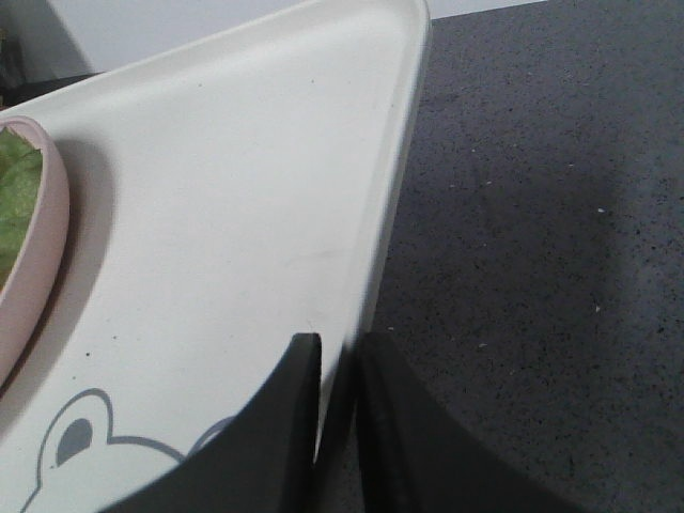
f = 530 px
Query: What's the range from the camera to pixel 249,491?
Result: Approximately 0.061 m.
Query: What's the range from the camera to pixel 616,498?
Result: Approximately 0.225 m.
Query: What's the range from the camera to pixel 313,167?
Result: Approximately 0.186 m.
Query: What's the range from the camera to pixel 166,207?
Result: Approximately 0.208 m.
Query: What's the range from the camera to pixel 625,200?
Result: Approximately 0.309 m.
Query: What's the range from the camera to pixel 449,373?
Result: Approximately 0.286 m.
